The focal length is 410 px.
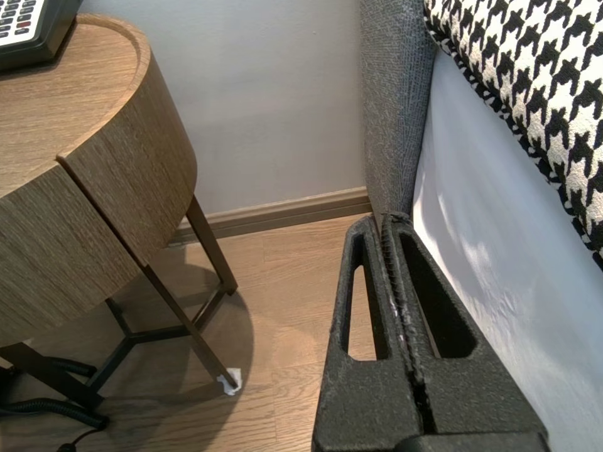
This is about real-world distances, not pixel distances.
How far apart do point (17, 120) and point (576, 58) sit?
0.435 metres

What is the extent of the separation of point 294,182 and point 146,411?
59.7 cm

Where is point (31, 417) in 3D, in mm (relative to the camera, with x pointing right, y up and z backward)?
(-568, -405, -860)

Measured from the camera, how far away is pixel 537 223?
0.250m

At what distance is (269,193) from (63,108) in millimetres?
652

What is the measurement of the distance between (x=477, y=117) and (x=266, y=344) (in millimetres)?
722

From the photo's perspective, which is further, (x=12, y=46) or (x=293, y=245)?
(x=293, y=245)

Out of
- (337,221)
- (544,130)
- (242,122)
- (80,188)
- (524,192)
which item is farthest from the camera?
(337,221)

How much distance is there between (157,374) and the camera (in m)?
0.889

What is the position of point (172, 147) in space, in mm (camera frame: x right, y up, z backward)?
(-139, 84, -443)

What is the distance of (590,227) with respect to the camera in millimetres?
168

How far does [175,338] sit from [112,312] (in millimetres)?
156

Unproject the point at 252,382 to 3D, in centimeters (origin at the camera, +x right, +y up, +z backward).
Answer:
(-10.0, -32.7, -84.0)

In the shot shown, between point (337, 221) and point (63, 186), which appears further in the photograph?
point (337, 221)

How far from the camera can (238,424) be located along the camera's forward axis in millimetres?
789

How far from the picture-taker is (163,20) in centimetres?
61.9

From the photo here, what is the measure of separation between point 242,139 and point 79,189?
0.521m

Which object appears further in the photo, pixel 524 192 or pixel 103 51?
pixel 103 51

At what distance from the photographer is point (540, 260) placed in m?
0.257

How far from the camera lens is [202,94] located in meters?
0.745

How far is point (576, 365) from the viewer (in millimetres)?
246

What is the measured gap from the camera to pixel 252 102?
2.515 feet

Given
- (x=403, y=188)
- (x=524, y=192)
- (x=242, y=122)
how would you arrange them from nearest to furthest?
(x=524, y=192) < (x=403, y=188) < (x=242, y=122)
